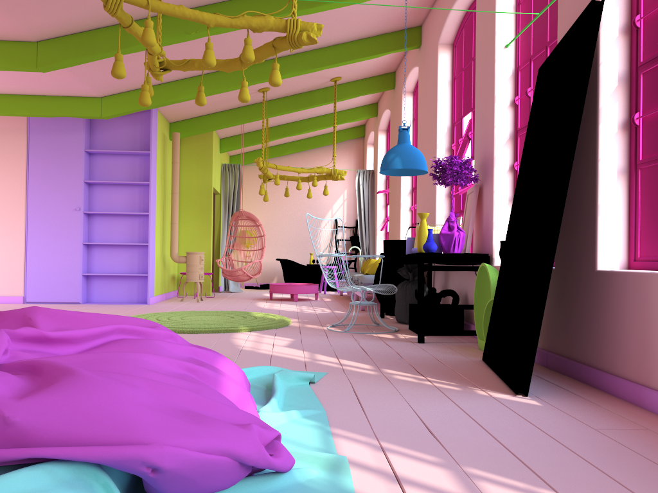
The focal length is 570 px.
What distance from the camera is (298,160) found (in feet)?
46.9

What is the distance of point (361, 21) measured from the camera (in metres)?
7.49

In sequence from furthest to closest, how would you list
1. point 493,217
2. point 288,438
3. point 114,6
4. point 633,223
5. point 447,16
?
point 447,16 > point 493,217 > point 114,6 > point 633,223 > point 288,438

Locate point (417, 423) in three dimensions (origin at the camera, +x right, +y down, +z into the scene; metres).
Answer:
(0.41, 0.78, 2.60)

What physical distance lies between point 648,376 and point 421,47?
641 centimetres

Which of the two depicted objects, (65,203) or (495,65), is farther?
(65,203)

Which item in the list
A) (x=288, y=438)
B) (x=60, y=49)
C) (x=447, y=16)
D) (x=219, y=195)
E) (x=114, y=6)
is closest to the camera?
(x=288, y=438)

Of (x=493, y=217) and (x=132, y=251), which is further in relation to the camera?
(x=132, y=251)

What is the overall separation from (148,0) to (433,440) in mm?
3283

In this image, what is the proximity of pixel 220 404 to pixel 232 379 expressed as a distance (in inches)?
20.9

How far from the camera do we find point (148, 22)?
3763 millimetres

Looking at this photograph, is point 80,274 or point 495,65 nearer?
point 495,65

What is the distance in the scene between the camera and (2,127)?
8.55 m

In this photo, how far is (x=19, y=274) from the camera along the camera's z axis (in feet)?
28.1

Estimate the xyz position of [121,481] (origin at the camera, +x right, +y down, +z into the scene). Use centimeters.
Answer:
(-57, 63, 158)

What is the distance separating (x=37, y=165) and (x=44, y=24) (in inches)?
139

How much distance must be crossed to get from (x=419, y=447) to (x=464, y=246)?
11.7 ft

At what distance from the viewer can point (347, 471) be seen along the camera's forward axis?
1962 mm

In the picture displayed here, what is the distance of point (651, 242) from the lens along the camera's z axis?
3.27m

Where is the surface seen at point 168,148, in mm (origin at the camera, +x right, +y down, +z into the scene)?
(-2782, -1814, 9887)

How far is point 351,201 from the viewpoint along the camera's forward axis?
14392 millimetres

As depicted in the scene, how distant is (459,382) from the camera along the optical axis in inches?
138

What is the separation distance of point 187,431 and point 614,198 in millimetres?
2951
